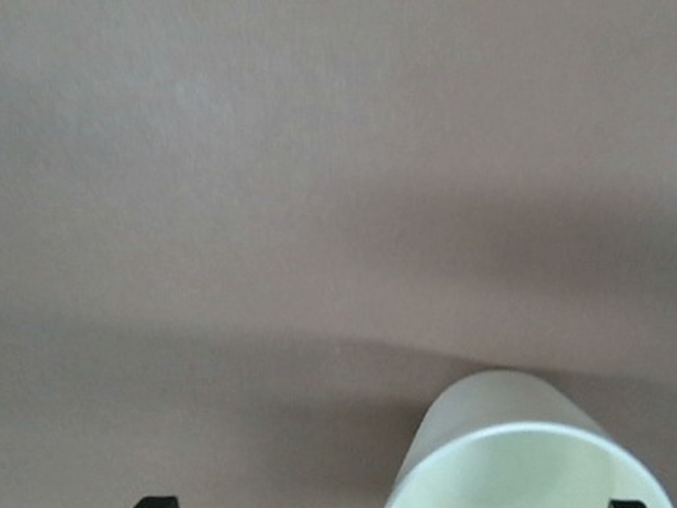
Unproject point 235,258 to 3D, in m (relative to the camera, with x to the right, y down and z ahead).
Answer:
(-0.034, 0.002, 0.254)

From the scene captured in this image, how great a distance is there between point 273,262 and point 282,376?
40mm

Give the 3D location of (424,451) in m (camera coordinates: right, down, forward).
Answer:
(0.022, 0.050, 0.180)

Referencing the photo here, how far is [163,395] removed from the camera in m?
0.26

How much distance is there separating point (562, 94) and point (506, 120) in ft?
0.07

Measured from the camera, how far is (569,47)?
231 millimetres

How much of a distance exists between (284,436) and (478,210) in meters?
0.10

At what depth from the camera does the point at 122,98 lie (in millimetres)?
252

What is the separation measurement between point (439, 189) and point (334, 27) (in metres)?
0.06

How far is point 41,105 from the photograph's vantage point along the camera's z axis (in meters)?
0.26

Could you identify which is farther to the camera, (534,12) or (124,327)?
(124,327)

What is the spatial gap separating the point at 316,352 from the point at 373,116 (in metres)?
0.08

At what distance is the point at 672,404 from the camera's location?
0.24 meters

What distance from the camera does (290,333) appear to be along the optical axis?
0.836 ft

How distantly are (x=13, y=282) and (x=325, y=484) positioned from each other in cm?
12.8

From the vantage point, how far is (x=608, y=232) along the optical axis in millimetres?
237

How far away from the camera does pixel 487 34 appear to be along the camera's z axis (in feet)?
0.77

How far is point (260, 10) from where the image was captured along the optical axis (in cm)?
24.2

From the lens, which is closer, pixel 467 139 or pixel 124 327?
pixel 467 139

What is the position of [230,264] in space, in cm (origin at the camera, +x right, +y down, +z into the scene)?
(-3.6, 0.4, 25.4)

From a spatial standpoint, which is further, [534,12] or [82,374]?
[82,374]
